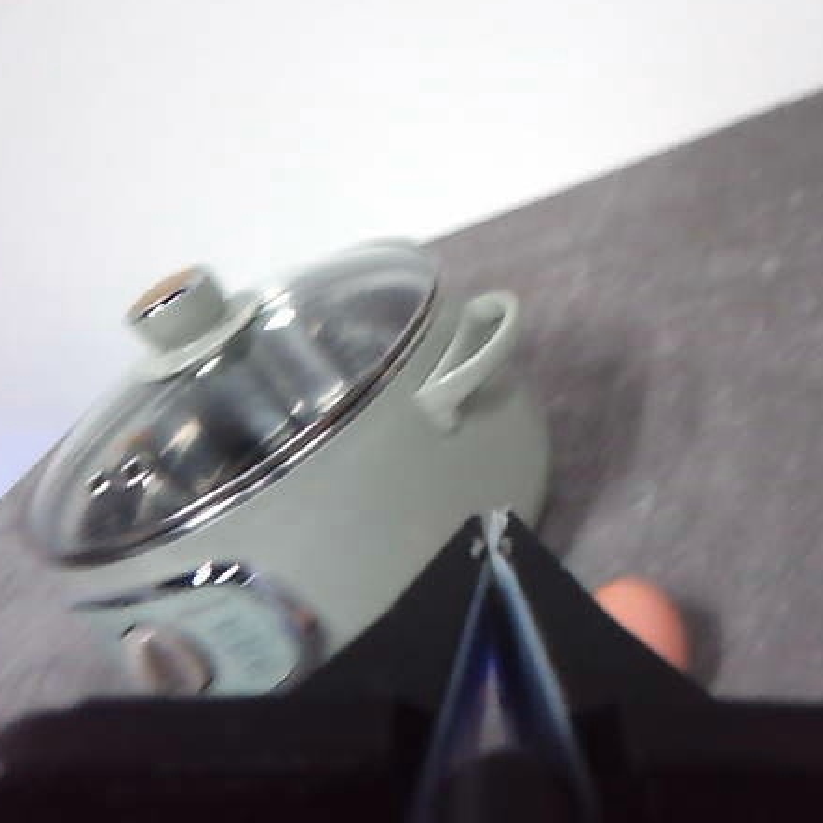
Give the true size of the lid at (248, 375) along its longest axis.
Around 215 millimetres
